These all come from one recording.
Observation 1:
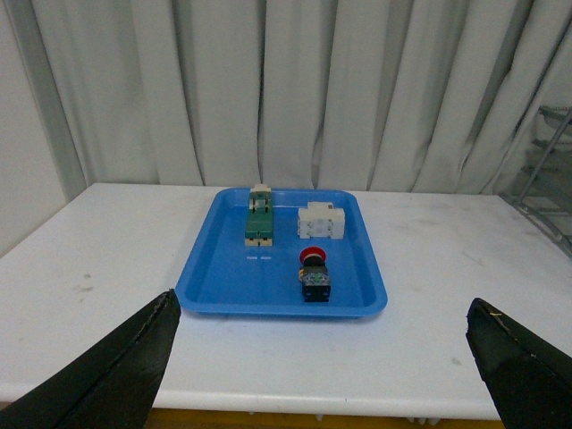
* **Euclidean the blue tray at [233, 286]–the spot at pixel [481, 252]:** 40cm
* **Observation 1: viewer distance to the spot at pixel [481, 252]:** 58cm
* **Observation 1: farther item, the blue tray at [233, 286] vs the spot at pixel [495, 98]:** the spot at pixel [495, 98]
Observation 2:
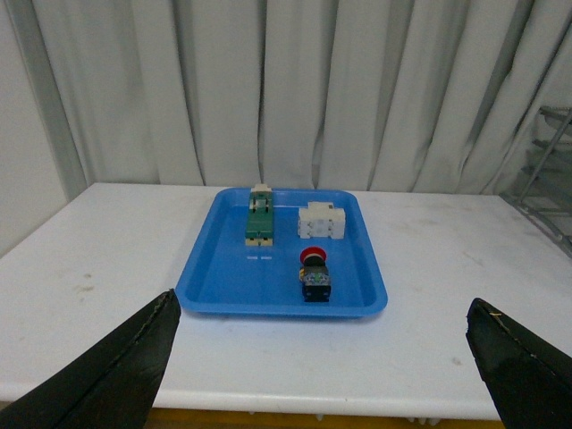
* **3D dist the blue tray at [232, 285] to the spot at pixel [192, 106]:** 37cm
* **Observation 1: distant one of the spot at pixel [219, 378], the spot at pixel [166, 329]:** the spot at pixel [219, 378]
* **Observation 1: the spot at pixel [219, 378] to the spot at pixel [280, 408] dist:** 7cm
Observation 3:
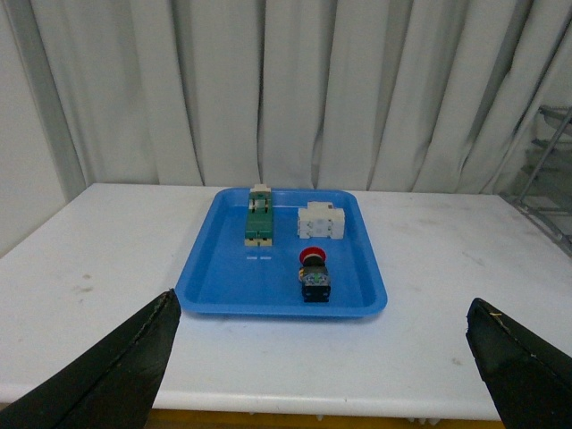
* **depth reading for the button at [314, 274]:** 46cm
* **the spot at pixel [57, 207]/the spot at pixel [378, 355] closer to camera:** the spot at pixel [378, 355]
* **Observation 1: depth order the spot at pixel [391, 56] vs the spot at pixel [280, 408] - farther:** the spot at pixel [391, 56]
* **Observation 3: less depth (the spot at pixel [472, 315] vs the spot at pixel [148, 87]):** the spot at pixel [472, 315]
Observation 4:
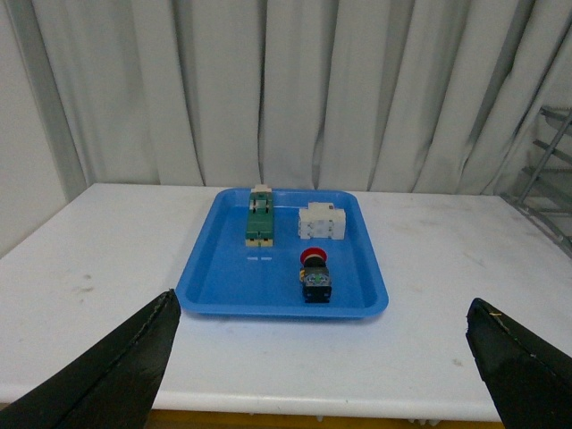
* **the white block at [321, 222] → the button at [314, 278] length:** 14cm
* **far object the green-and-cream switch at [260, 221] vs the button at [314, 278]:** the green-and-cream switch
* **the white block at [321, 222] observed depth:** 58cm
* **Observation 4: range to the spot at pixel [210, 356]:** 39cm
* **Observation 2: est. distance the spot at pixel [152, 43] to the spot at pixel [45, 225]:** 37cm
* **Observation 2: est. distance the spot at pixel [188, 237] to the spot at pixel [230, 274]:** 12cm
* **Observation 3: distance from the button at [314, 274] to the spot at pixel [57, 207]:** 53cm
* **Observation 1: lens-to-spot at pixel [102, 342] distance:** 8cm
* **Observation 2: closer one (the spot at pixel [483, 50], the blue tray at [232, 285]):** the blue tray at [232, 285]
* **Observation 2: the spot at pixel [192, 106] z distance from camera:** 67cm
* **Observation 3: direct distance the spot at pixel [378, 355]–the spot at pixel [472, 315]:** 33cm
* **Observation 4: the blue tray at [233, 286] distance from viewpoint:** 49cm
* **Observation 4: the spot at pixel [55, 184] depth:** 66cm
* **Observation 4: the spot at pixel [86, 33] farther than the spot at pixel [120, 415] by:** 52cm
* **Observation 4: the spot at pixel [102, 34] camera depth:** 60cm
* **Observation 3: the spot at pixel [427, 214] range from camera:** 67cm
